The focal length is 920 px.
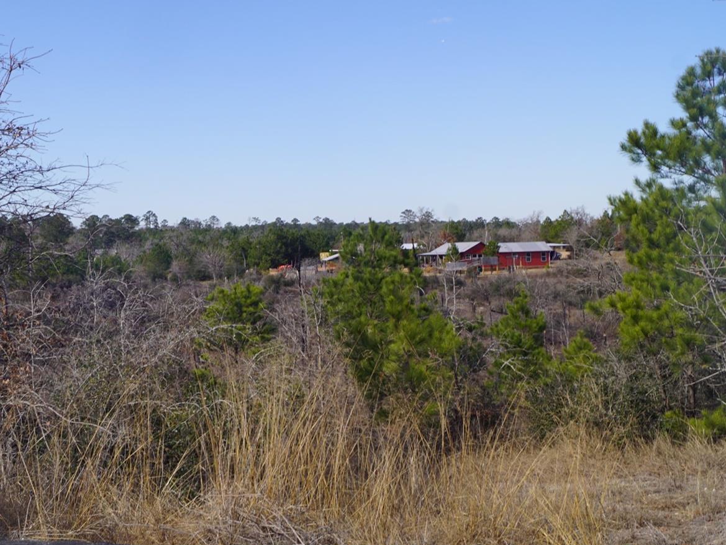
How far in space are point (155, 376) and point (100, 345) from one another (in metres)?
0.52

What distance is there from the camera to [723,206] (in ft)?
37.8

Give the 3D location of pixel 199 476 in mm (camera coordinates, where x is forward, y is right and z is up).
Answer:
(6099, -1098, -1364)

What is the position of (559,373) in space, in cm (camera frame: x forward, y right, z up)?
(1426, 294, -152)

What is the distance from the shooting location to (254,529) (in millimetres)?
5021

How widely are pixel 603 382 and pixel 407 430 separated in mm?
8207

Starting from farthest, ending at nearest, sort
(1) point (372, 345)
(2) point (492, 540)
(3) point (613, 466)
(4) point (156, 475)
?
(1) point (372, 345) → (3) point (613, 466) → (4) point (156, 475) → (2) point (492, 540)

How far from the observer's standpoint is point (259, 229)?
37120mm

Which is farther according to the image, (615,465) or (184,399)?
(615,465)

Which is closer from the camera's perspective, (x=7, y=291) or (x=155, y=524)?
(x=155, y=524)

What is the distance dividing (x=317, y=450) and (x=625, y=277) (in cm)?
986

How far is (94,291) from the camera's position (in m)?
7.09

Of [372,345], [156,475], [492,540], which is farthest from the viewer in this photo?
[372,345]

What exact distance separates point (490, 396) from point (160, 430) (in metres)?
9.13

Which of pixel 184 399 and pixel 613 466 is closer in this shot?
pixel 184 399

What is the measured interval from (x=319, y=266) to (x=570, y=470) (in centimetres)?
1809

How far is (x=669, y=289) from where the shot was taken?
43.9 feet

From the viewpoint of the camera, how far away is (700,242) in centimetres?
812

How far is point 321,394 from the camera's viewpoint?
5974mm

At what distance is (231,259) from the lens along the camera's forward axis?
2088 centimetres

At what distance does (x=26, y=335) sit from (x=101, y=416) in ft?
3.57

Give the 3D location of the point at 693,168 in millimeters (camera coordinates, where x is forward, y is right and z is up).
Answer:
(13648, 4668, 1479)

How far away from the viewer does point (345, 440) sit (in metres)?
5.72
